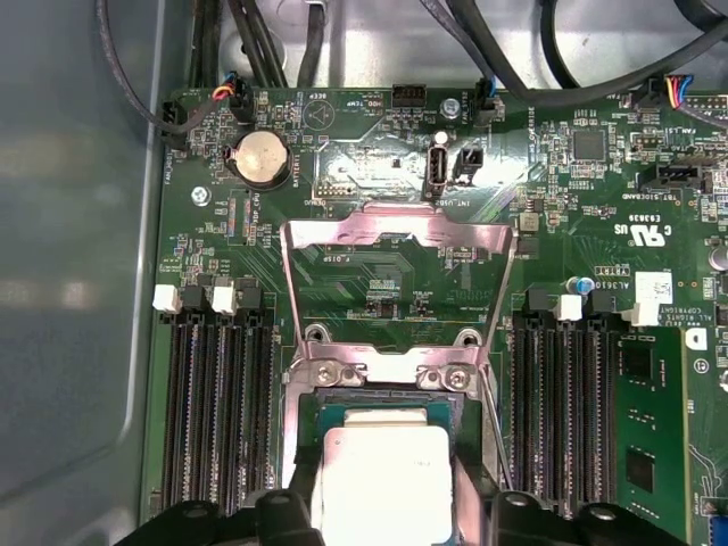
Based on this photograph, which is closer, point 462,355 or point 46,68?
point 46,68

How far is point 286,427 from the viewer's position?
162 mm

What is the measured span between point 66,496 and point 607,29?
10.14 inches

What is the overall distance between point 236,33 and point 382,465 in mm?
185

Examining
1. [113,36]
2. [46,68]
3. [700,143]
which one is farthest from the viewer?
[700,143]

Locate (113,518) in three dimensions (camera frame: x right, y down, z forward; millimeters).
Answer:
(-84, 82, 152)

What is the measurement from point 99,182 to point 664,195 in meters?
0.196

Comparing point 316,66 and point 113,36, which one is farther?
point 316,66

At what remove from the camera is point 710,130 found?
0.166m

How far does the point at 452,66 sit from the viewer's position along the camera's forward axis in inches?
7.39

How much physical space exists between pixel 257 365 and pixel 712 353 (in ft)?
0.535

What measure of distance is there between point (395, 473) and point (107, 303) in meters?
0.111

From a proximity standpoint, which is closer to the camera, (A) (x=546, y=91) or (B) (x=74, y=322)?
(B) (x=74, y=322)

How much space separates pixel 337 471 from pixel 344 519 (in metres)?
0.015

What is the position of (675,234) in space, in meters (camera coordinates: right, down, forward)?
(0.115, -0.016, 0.163)

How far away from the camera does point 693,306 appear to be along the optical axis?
0.161 meters

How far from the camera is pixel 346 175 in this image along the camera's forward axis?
0.563 feet

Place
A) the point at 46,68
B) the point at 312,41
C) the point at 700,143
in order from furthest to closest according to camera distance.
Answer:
the point at 312,41 → the point at 700,143 → the point at 46,68

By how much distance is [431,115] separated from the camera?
0.172 m

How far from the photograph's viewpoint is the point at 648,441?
0.453 ft

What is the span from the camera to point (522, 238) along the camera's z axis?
166mm

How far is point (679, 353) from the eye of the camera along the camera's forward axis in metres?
0.128

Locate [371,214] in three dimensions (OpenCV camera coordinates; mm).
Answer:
(4, -23, 167)
